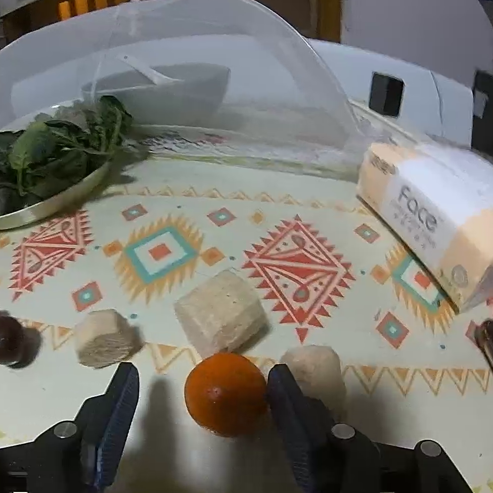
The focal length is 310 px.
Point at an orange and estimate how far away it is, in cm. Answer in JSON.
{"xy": [224, 391], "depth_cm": 10.9}
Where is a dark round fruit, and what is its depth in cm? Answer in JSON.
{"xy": [4, 339], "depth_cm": 14.2}
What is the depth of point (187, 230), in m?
0.22
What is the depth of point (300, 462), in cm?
7.4
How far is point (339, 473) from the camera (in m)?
0.06
